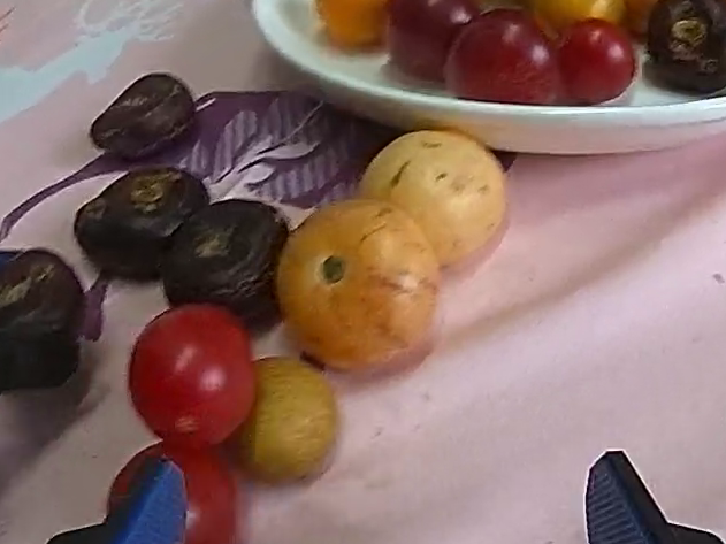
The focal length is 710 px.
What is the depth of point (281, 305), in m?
0.183
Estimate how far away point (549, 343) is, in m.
0.181
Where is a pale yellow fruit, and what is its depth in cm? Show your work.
Location: (444, 181)
Edge pixels: (392, 142), (495, 234)
Apparent size = √((495 − 392)² + (234 − 142)²) = 138 px
Real size ≈ 3.9 cm
Depth = focal length × real size ÷ apparent size = 710 × 3.9 ÷ 138 = 20.1 cm
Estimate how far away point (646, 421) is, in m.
0.160
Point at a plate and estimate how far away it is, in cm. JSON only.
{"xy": [649, 119], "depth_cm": 18.7}
